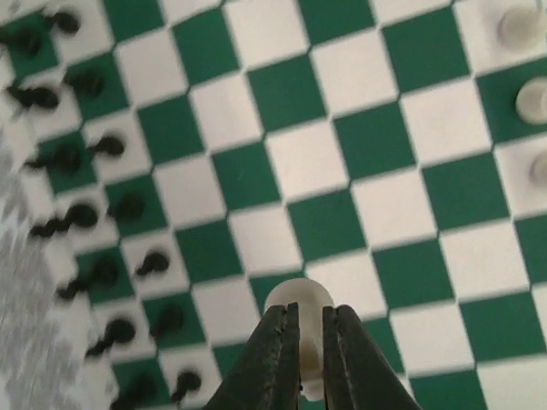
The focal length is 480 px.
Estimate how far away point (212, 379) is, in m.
0.294
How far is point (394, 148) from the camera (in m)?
0.249
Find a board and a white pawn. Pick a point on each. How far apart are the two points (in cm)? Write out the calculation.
Board: pixel (287, 38), depth ≈ 25.4 cm
White pawn: pixel (543, 99), depth ≈ 22.5 cm
Gap across the image ≈ 12.6 cm
Depth gap = 25.4 - 22.5 = 2.9 cm
Total distance = sqrt(gap across the image^2 + depth gap^2) = sqrt(12.6^2 + 2.9^2) = 12.9 cm
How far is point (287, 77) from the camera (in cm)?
25.7
